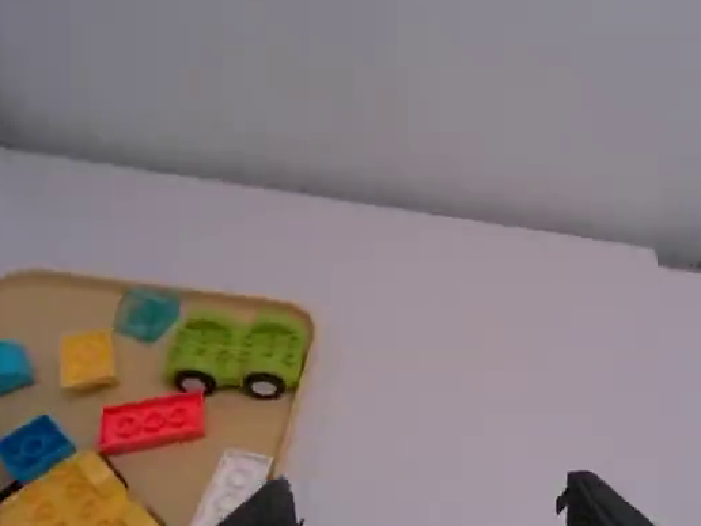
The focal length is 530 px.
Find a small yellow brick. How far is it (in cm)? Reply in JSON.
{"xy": [87, 360], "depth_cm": 36.6}
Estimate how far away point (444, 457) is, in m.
0.374
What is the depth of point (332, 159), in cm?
55.6
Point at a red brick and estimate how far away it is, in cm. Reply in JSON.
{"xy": [151, 422], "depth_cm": 35.4}
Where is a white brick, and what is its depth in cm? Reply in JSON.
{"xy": [228, 494], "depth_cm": 32.4}
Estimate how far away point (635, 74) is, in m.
0.468
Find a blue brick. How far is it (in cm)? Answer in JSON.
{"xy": [34, 447], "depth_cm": 32.0}
